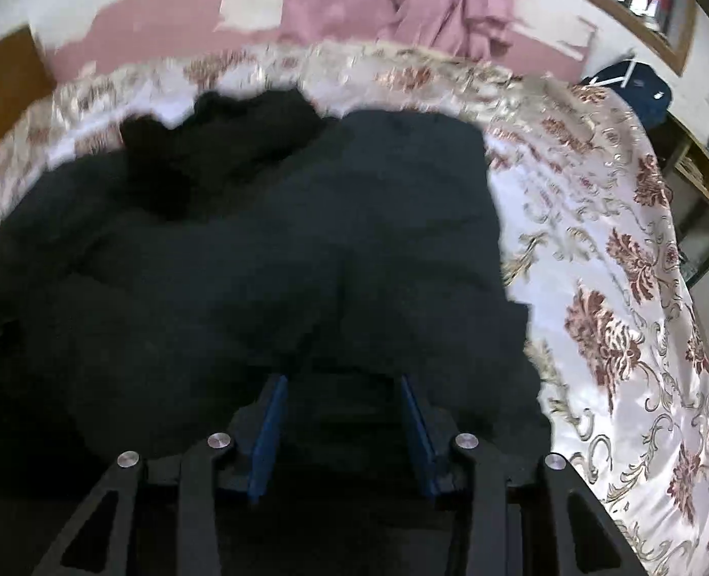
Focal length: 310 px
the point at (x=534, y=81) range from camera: 28.1 inches.
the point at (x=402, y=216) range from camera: 7.3 inches.
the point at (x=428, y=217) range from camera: 7.2 inches.
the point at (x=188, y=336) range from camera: 5.5 inches.
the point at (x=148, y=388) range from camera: 4.7 inches.
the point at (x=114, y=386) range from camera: 4.5 inches.
